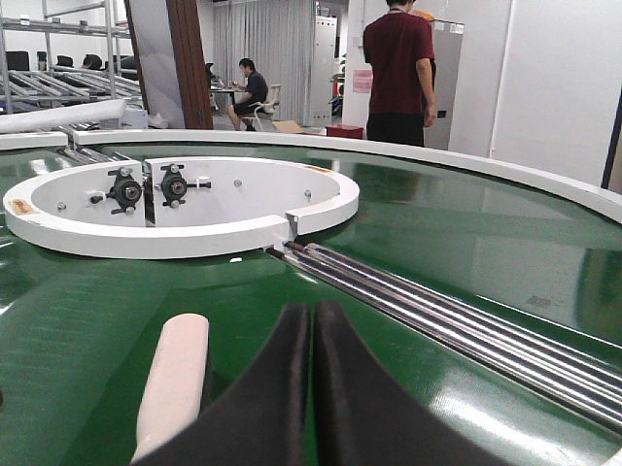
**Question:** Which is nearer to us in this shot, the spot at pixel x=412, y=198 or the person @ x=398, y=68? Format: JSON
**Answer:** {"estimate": "spot at pixel x=412, y=198"}

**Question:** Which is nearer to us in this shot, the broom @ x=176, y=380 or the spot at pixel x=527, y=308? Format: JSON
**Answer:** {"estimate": "broom @ x=176, y=380"}

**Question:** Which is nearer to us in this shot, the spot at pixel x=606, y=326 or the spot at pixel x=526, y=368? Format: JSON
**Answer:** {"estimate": "spot at pixel x=526, y=368"}

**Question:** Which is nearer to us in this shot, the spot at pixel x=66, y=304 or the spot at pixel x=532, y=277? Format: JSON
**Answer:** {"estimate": "spot at pixel x=66, y=304"}

